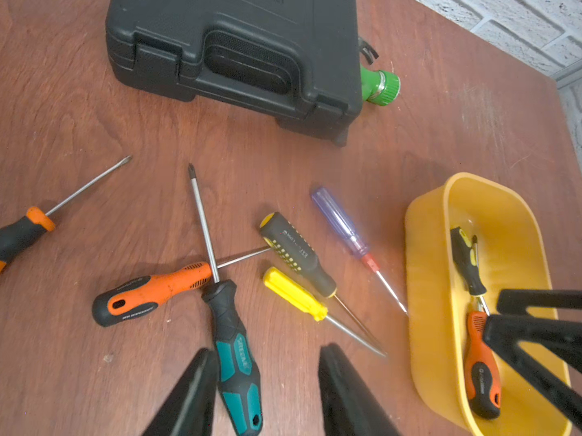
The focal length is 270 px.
Left or right: where is the yellow tub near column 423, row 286 relative to the jaws?
[A] left [B] right
B
So is the purple screwdriver near column 341, row 223 left of the fingers, or right of them?
[A] right [B] left
A
The black case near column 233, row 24 — how much sideways and how much up or down to line up?
[A] 0.03 m to the right, 0.11 m down [B] 0.03 m to the left, 0.11 m down [C] 0.03 m to the right, 0.11 m up [D] 0.03 m to the left, 0.11 m up
D
Camera distance of the black case?
[A] 0.91 m [B] 0.58 m [C] 0.37 m [D] 0.24 m
D
which one closer to gripper, the teal-handled screwdriver near column 237, row 370 or the yellow screwdriver near column 294, row 294?
[A] the yellow screwdriver [B] the teal-handled screwdriver
B
Compute the distance along the gripper's forward axis from the finger tips to the purple screwdriver near column 341, row 223.
[A] 0.19 m [B] 0.10 m
A
Is the black-and-yellow screwdriver near column 294, row 254 inside 0.36 m of the manipulator's finger tips?
[A] No [B] Yes
B
